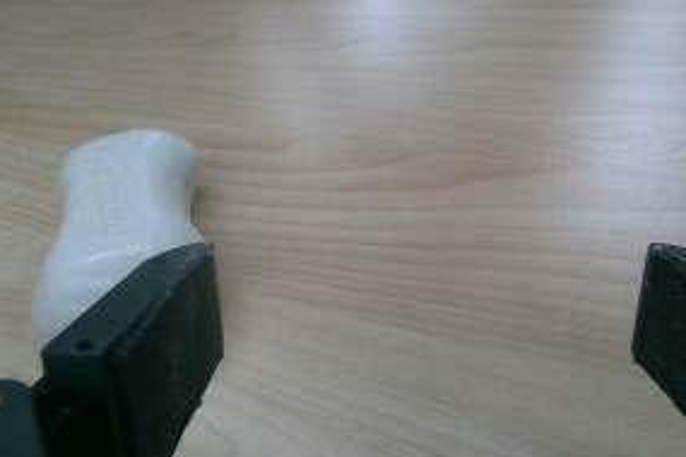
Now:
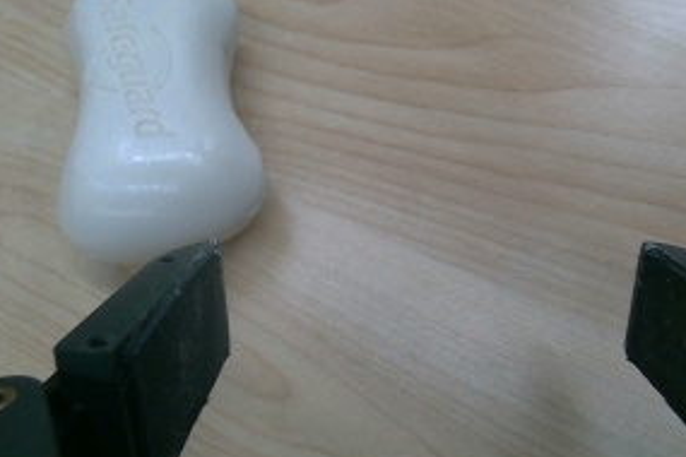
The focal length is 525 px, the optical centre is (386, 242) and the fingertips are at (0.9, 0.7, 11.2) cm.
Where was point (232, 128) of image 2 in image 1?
[187, 228]
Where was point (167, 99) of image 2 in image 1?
[131, 209]
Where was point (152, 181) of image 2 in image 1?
[114, 268]
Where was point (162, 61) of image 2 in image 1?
[130, 185]
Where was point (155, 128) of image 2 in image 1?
[119, 229]
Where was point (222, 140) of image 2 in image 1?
[177, 235]
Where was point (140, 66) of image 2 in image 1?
[112, 190]
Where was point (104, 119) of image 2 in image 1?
[78, 228]
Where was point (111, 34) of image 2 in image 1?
[92, 173]
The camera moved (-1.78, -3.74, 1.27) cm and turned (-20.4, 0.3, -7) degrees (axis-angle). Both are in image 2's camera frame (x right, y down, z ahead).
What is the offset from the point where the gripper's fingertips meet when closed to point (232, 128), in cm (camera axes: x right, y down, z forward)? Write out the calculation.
Match in image 1: (187, 228)
Lens distortion: small
Without the rotation = (187, 228) rotated by (20.4, -0.3, 7) degrees = (182, 3)
Parallax in y = 3 - 128 = -125 px
Pixels from centre = 3 - 242 = -239 px
Depth = (focal length * move down - pixels from centre * move ahead) / parallax = (525 * (-3.74) - (-239) * 1.27) / (-125) = (-1963.5 - (-303.53)) / (-125) = -1659.97 / (-125) = 13.3 cm
Right of the camera = (x - centre x) * depth / focal length = (232 - 386) * 13.3 / 525 = -3.9 cm
Down from the camera = (y - centre y) * depth / focal length = (128 - 242) * 13.3 / 525 = -2.9 cm
From the fingertips = (right, down, depth) - fingertips = (-3.9, -2.9, 13.3) - (0.9, 0.7, 11.2) = (-4.8, -3.6, 2.1) cm
Would closing now pinch that exact spot? no
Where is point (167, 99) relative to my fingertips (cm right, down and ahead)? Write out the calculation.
Match in image 1: (131, 209)
Lens distortion: small
Without the rotation = (131, 209) rotated by (20.4, -0.3, 7) degrees = (119, -28)
Parallax in y = -28 - 99 = -127 px
Pixels from centre = -28 - 242 = -270 px
Depth = (focal length * move down - pixels from centre * move ahead) / parallax = (525 * (-3.74) - (-270) * 1.27) / (-127) = (-1963.5 - (-342.9)) / (-127) = -1620.6 / (-127) = 12.8 cm
Right of the camera = (x - centre x) * depth / focal length = (167 - 386) * 12.8 / 525 = -5.3 cm
Down from the camera = (y - centre y) * depth / focal length = (99 - 242) * 12.8 / 525 = -3.5 cm
From the fingertips = (right, down, depth) - fingertips = (-5.3, -3.5, 12.8) - (0.9, 0.7, 11.2) = (-6.2, -4.2, 1.6) cm
Would closing now pinch that exact spot? no
